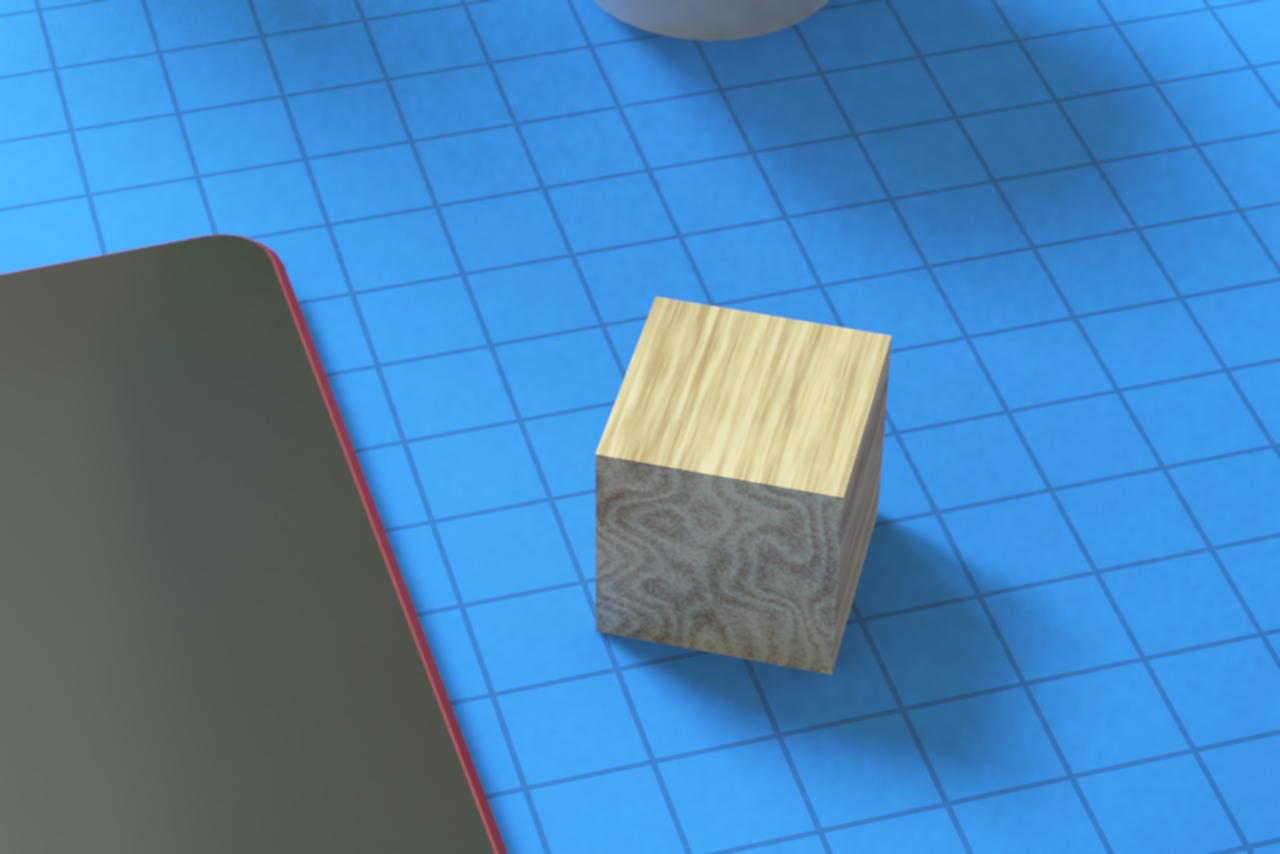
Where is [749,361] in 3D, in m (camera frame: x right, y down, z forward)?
(0.016, -0.009, 0.478)

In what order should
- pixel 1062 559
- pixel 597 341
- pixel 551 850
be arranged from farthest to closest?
pixel 597 341
pixel 1062 559
pixel 551 850

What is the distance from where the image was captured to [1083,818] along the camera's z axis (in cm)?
46.1

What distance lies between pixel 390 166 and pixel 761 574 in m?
0.130

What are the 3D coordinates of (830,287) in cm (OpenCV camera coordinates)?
(3.1, -2.3, 54.5)

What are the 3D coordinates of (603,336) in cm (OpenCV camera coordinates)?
(-0.6, -1.4, 53.5)

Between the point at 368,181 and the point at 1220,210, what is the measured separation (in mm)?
142

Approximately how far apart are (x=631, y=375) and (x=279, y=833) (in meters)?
0.082

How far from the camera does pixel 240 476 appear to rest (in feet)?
1.634

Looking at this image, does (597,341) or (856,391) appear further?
(597,341)

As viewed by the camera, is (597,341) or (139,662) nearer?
(139,662)

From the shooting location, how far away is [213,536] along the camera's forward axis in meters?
0.489

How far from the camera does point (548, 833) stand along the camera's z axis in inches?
18.04

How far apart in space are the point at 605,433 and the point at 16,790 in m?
0.094

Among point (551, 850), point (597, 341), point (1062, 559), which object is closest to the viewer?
point (551, 850)

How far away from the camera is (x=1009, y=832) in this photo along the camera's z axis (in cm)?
45.9

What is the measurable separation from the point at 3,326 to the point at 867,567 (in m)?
0.140

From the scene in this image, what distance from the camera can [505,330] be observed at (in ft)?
1.758

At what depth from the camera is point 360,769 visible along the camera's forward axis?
455mm

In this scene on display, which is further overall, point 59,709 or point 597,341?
point 597,341

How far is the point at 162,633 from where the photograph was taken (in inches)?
18.66

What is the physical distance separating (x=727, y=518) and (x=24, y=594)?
102 mm

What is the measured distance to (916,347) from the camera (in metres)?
0.534
